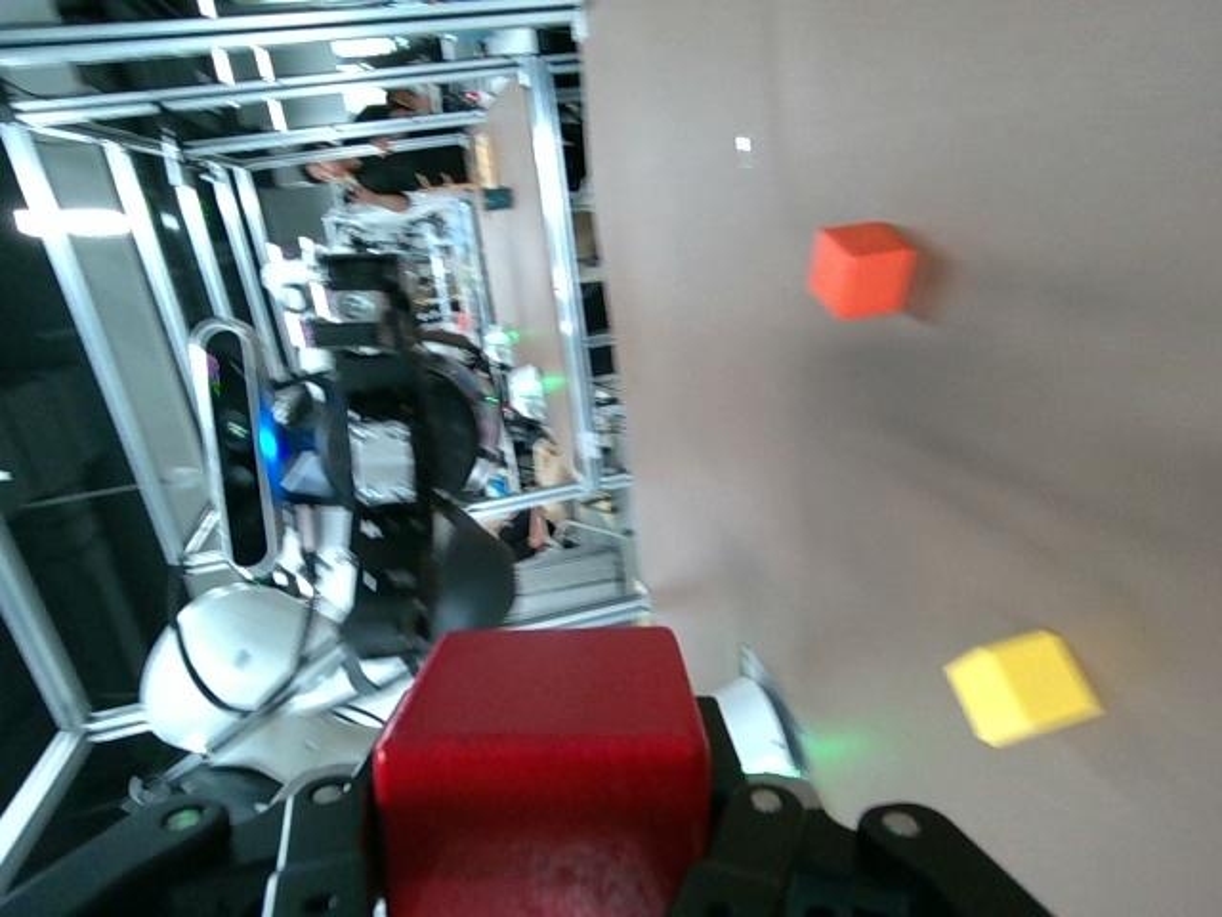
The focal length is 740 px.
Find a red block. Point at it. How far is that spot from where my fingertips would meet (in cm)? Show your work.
Where the fingertips would meet: at (567, 730), depth ≈ 16.4 cm
Red block: at (545, 772), depth ≈ 11.1 cm
Forward = object depth - fingertip depth = 11.1 - 16.4 = -5.3 cm
Right of the fingertips ≈ 0.0 cm
Down from the fingertips ≈ -1.3 cm
Total distance = √(forward² + right² + down²) = √((-5.3)² + 0.0² + (-1.3)²) = 5.5 cm
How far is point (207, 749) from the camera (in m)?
0.576
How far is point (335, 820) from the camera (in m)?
0.109
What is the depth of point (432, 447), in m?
0.307
